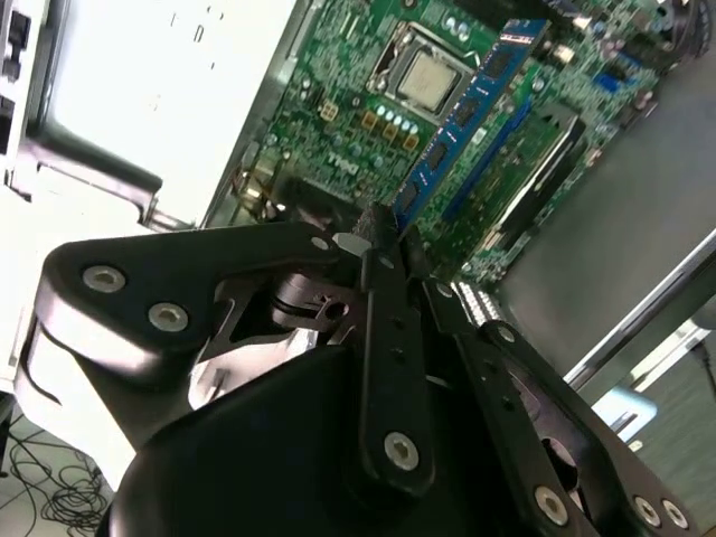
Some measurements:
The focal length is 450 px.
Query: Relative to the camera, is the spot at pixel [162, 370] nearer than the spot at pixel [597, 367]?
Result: yep
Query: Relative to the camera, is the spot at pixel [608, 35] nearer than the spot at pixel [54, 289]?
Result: nope
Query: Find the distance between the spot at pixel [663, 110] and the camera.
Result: roughly 0.318 m
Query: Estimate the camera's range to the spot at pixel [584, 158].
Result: roughly 0.359 m
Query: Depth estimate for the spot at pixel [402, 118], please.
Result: roughly 0.336 m
